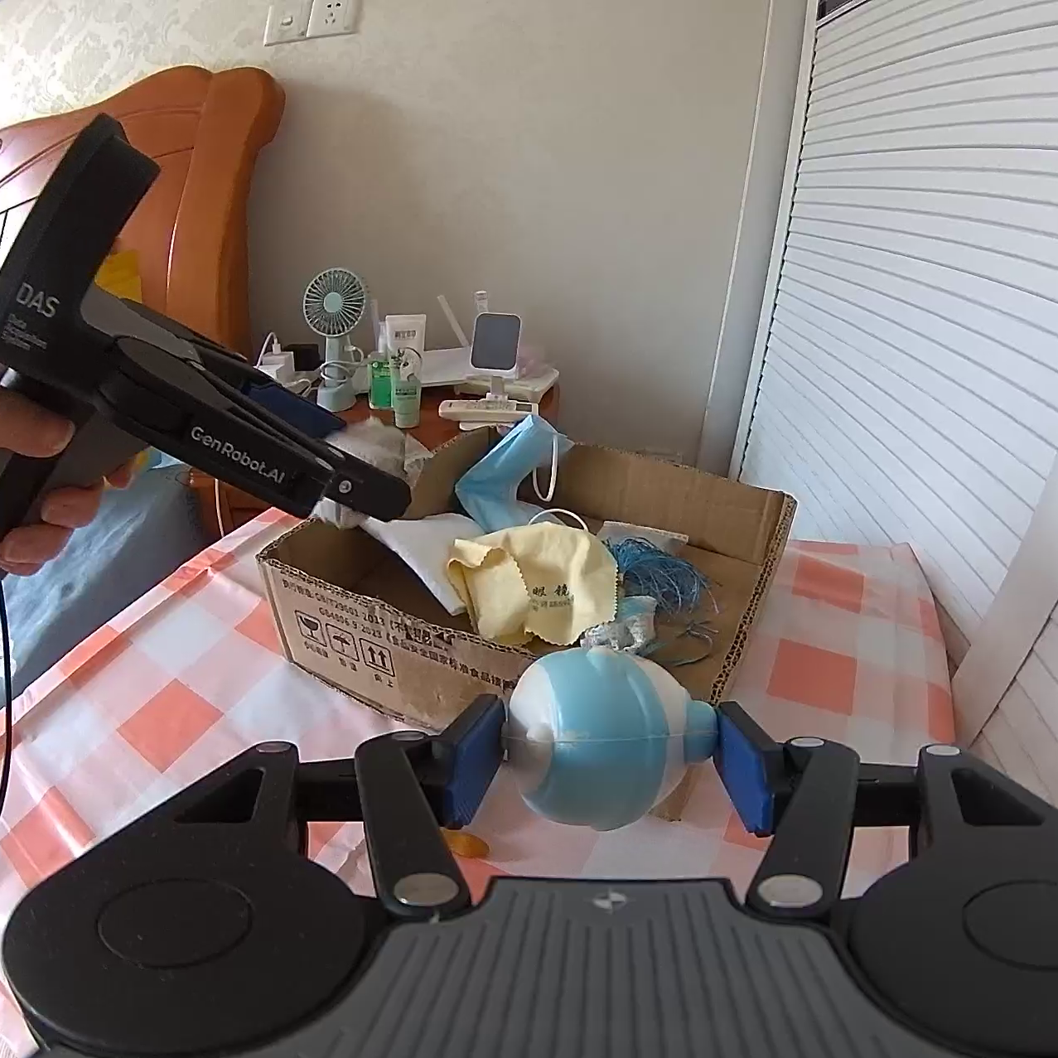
which is nearer, the box or the yellow cloth
Use a full sentence.
Of the two, the box and the yellow cloth, the one nearest the camera is the box.
Say the depth of the pouch. Use a full sentence.
In this image, the depth of the pouch is roughly 24.9 cm.
Across, is the yellow cloth bigger than 13 cm?
Nope.
How far is the pouch @ (374,438) from the pink checked tablecloth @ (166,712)? Use a full sentence.
The vector from the pouch to the pink checked tablecloth has a length of 21.5 cm.
